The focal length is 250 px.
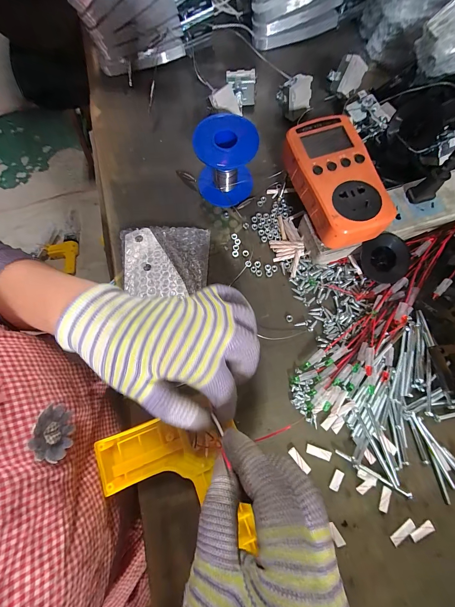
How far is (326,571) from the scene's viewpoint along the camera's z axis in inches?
4.73

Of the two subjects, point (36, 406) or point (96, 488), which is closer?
point (36, 406)

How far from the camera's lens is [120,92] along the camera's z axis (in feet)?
1.144

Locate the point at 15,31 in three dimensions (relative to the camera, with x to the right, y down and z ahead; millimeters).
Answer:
(-524, -672, 628)

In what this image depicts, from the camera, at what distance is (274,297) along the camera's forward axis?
27.6 cm

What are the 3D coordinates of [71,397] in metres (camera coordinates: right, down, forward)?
(-0.126, 0.076, 0.205)

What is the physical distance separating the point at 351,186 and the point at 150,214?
218 mm

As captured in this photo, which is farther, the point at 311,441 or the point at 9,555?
the point at 311,441

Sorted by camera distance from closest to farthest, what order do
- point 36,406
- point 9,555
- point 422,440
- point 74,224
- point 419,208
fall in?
point 9,555 → point 36,406 → point 422,440 → point 419,208 → point 74,224

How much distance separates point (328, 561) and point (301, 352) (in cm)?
15.9

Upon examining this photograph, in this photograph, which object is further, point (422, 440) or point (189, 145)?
point (189, 145)

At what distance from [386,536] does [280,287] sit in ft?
0.787

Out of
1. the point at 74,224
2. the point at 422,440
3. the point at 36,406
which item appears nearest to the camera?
the point at 36,406

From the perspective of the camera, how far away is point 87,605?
16.5cm

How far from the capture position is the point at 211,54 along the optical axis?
367mm

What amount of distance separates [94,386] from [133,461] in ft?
0.252

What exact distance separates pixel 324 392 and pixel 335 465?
65 mm

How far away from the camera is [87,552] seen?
167mm

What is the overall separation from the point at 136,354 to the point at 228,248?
0.169 metres

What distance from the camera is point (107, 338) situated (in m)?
0.170

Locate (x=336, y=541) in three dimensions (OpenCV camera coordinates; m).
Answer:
(0.094, 0.205, 0.219)

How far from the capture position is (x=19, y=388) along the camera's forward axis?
0.567ft

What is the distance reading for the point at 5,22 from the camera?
2.024ft
